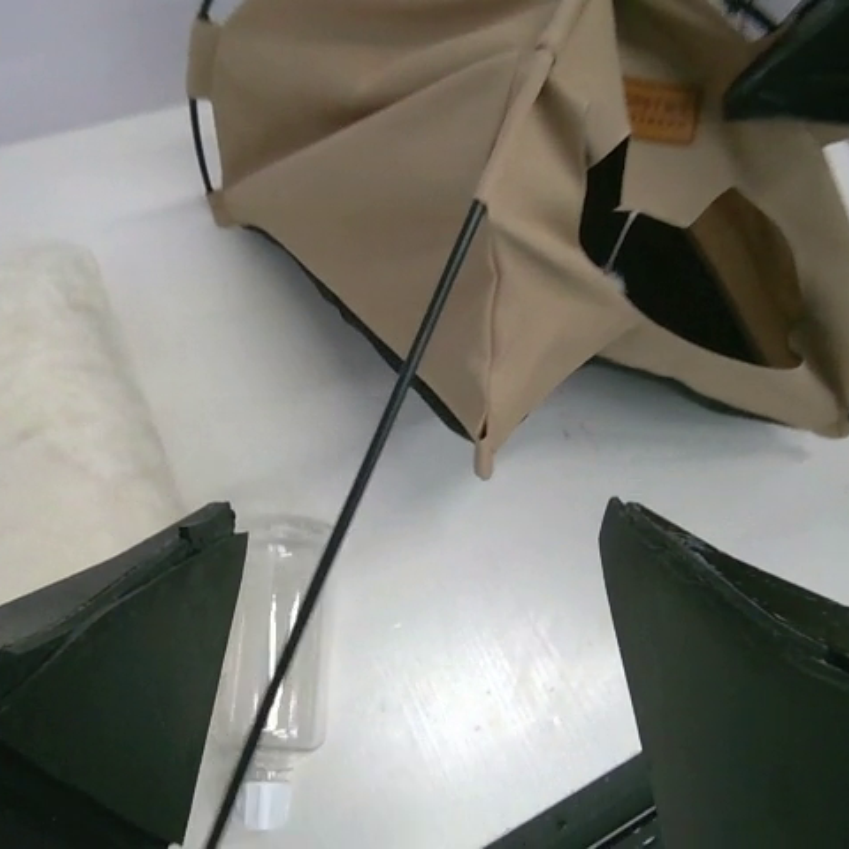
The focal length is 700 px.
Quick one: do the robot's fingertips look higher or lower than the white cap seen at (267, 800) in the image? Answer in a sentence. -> The robot's fingertips are higher in the image.
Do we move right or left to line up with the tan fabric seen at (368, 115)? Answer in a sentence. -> For the tan fabric seen at (368, 115), it's left.
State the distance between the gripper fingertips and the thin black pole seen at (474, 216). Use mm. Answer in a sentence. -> The thin black pole seen at (474, 216) is 186mm away.
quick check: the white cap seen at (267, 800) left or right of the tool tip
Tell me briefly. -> Left, as far as I can tell.
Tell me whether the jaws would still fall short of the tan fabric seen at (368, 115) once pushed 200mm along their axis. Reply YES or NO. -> YES
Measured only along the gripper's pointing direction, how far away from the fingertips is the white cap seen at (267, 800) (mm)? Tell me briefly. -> Approximately 6mm.
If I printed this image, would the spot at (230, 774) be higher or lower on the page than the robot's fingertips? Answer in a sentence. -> The spot at (230, 774) is lower in the image.
